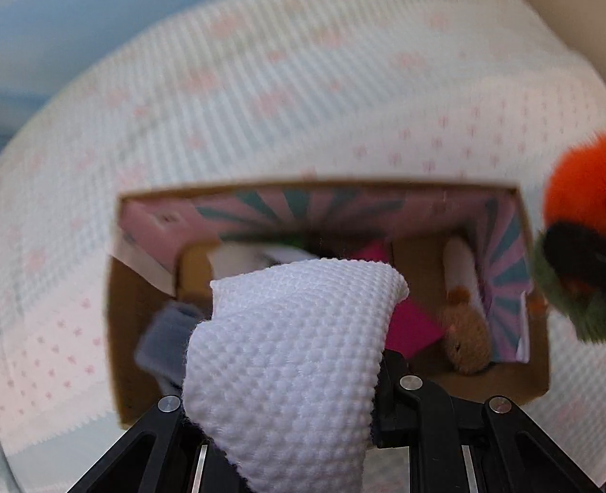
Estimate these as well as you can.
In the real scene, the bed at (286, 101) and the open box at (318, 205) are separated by 18.9 cm, point to point.
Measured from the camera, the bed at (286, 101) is 33.5 cm away.
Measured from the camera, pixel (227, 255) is 27.0 cm away.
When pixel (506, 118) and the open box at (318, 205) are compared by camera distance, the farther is pixel (506, 118).
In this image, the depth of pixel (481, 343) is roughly 22.4 cm.
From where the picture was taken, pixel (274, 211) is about 23.0 cm away.
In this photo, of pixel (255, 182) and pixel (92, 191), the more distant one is pixel (92, 191).
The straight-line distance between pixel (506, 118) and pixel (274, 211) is 35.4 cm.
